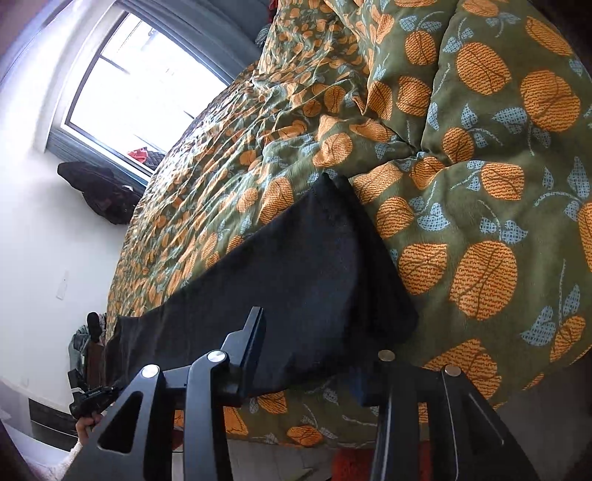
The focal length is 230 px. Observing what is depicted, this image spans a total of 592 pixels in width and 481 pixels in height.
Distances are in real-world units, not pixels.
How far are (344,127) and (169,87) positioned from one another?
264.5 centimetres

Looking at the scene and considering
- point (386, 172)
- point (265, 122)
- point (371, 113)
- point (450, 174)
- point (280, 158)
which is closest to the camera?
point (450, 174)

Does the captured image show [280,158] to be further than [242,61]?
No

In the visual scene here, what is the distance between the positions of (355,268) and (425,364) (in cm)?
6.4

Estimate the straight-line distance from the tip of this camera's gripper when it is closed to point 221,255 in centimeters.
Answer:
14.6

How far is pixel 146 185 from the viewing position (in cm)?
238.2

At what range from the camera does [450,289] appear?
0.300ft

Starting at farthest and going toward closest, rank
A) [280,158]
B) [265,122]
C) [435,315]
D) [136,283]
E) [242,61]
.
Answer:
1. [242,61]
2. [136,283]
3. [265,122]
4. [280,158]
5. [435,315]

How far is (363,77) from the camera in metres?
0.224

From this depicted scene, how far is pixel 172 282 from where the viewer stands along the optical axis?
33.3 centimetres

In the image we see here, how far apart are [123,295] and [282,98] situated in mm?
831

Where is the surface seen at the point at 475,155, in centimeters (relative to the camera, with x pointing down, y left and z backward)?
(-6.3, -11.5, -10.4)

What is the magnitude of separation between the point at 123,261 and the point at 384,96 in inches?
51.78

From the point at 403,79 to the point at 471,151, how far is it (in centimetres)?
7.9

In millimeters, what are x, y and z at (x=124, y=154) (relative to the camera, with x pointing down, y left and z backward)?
(-1320, 2318, -2166)

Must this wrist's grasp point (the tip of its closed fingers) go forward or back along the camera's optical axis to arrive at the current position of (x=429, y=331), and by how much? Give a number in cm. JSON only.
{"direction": "back", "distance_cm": 3.5}

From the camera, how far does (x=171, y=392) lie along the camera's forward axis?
61 mm

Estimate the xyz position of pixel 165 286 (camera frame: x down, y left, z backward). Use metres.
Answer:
(0.060, 0.237, -0.357)

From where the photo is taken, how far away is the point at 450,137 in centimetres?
11.2

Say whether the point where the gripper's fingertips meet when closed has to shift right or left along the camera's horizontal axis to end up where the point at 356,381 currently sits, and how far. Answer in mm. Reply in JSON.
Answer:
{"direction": "right", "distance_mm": 20}

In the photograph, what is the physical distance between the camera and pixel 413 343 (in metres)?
0.097

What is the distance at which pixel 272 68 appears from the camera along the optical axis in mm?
600

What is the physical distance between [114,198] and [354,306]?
9.383ft

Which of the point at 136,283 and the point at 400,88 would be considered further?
the point at 136,283

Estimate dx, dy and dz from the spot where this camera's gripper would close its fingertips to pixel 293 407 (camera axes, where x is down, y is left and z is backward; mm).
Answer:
(69, 4, -1)

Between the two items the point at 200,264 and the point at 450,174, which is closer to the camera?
the point at 450,174

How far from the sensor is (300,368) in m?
0.114
